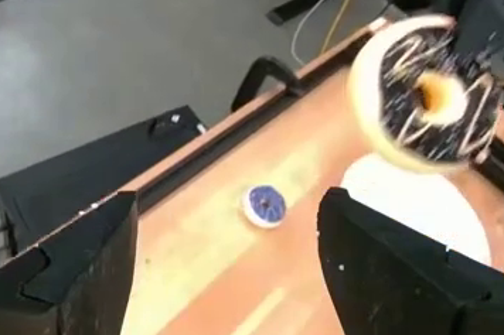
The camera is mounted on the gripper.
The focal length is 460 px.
Operator: Would the test x < width / 2 evaluate to true for the chocolate donut at column 422, row 96?
Robot: no
Operator: Would pushing the chocolate donut at column 422, row 96 to the left, as seen from the camera, move it toward the tiny blue donut at column 262, row 202?
Robot: yes
